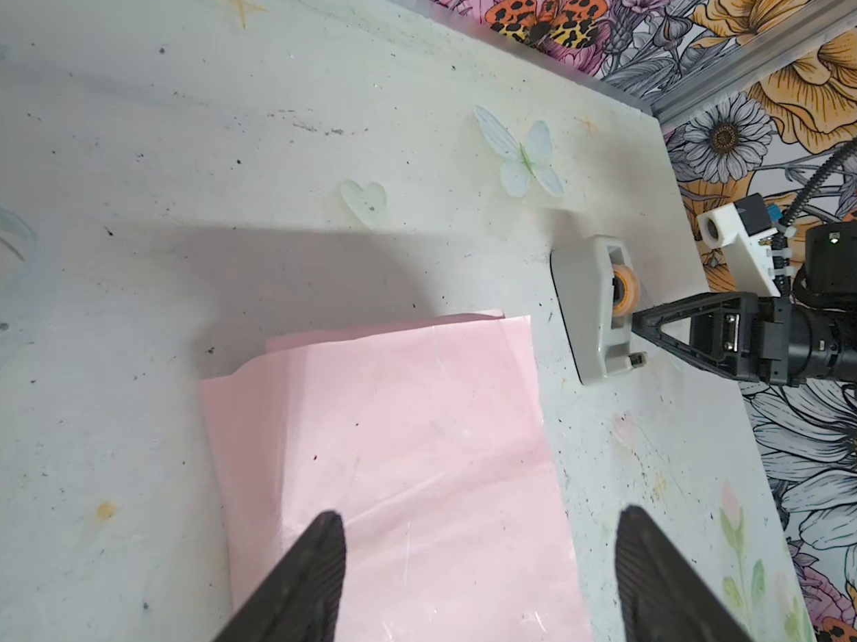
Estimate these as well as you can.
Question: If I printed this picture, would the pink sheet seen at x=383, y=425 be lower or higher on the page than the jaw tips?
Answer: In the picture, the pink sheet seen at x=383, y=425 appears higher than the jaw tips.

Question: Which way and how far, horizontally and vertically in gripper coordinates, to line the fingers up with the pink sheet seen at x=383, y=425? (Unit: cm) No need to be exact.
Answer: Go 4 cm left and 5 cm down.

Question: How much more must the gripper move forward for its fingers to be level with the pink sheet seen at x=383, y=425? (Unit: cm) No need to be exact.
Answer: 8 cm from the fingertips.

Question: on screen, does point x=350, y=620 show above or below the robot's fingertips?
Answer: In the picture, point x=350, y=620 is below the robot's fingertips.

